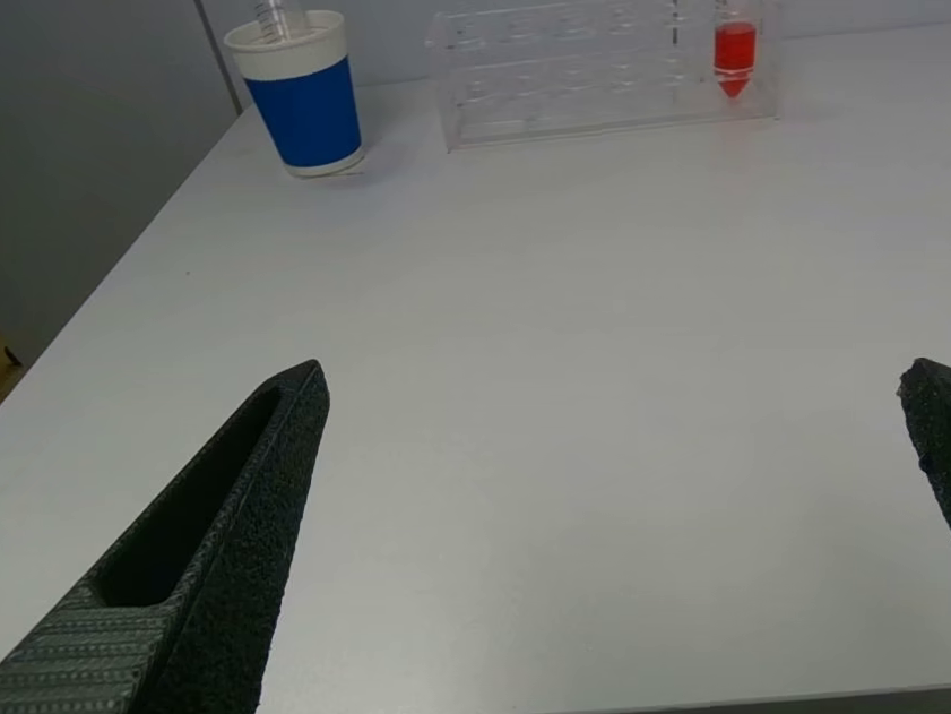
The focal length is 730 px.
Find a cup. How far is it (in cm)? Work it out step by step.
Position in the image: (296, 69)
Edges: (256, 105), (352, 85)
Span in the image = sqrt((352 - 256)**2 + (105 - 85)**2) = 98 px
Physical span ~ 6.6 cm
Depth = focal length * physical span / span in the image = 730 * 6.6 / 98 = 49.2 cm
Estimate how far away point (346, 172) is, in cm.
53.1
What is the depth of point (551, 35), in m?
0.64
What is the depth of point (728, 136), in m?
0.50
